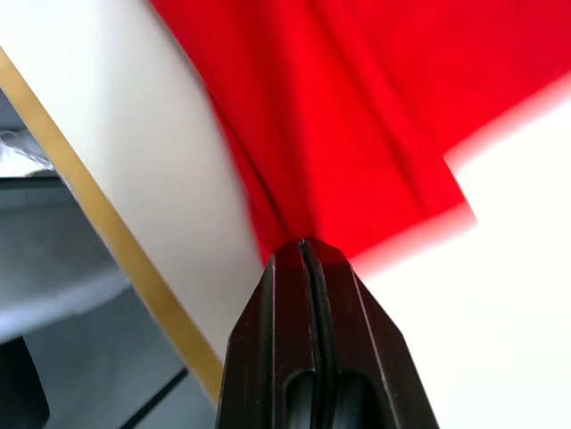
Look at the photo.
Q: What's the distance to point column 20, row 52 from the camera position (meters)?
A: 0.129 m.
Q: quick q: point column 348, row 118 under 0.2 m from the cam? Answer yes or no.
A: Yes.
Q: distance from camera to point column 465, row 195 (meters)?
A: 0.103 m.
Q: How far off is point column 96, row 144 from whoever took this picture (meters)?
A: 0.127 m.
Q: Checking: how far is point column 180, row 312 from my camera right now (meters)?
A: 0.118 m.
